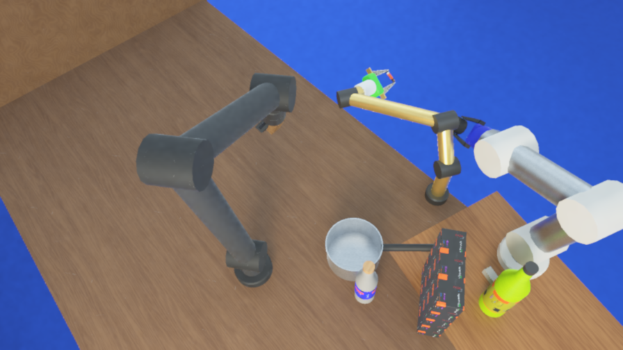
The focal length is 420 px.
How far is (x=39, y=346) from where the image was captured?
2.094 m

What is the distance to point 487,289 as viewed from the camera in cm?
115.8

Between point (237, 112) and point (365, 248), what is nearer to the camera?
point (237, 112)

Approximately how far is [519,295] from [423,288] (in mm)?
248

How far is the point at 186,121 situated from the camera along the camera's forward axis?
166.9cm

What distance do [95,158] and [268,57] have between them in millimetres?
816

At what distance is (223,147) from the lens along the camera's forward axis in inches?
31.10

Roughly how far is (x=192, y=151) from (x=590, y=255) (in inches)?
89.76

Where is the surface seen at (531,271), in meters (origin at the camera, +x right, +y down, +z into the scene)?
(0.505, 0.221, 0.964)

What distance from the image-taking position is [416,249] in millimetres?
1211

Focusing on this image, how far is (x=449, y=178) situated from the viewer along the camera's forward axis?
4.229 feet

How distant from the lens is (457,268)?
984 mm

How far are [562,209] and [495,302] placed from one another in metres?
0.321

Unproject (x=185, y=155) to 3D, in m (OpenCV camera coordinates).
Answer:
(-0.199, -0.030, 0.666)

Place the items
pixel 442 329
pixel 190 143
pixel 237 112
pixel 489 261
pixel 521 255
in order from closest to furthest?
pixel 190 143
pixel 237 112
pixel 442 329
pixel 521 255
pixel 489 261

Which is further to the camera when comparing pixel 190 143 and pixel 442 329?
pixel 442 329

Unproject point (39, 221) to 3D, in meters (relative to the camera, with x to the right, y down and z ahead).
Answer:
(-0.942, 0.160, 1.459)

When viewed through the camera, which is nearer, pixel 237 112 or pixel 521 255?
pixel 237 112

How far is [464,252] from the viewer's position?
1.005 metres

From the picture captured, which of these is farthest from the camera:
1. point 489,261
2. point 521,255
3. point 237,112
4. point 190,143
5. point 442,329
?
point 489,261

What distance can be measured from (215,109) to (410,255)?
3.108 feet

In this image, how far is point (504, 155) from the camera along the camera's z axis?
1072mm

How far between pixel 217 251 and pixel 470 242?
2.650 ft
